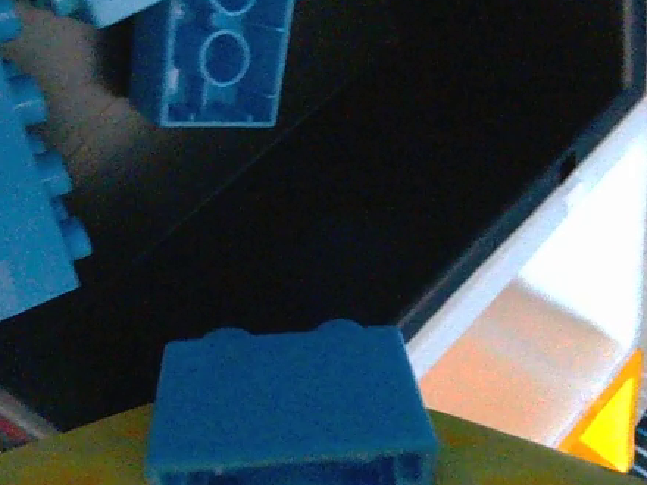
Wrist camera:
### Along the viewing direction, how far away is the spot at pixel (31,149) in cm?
9.8

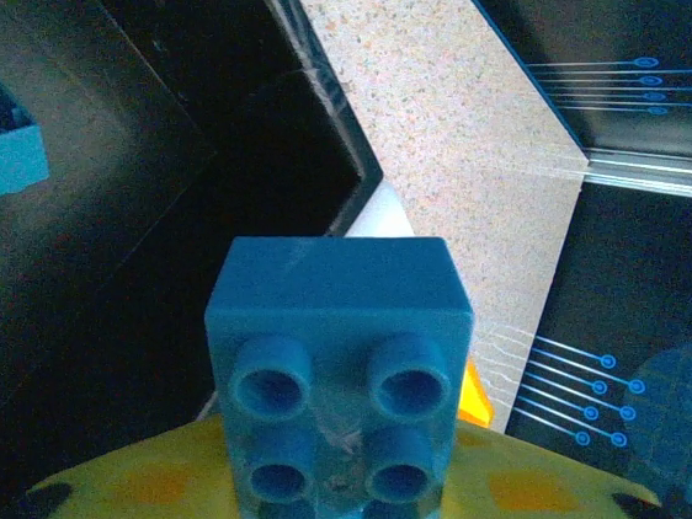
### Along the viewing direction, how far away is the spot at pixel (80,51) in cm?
15.1

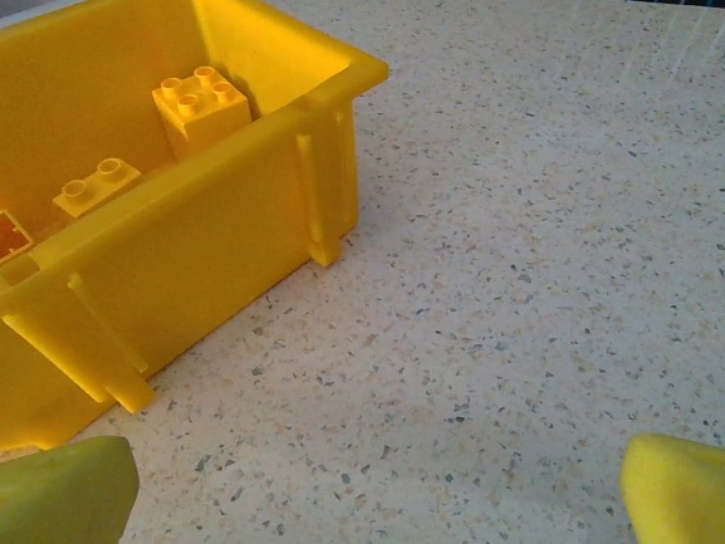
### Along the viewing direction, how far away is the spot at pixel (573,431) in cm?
16.3

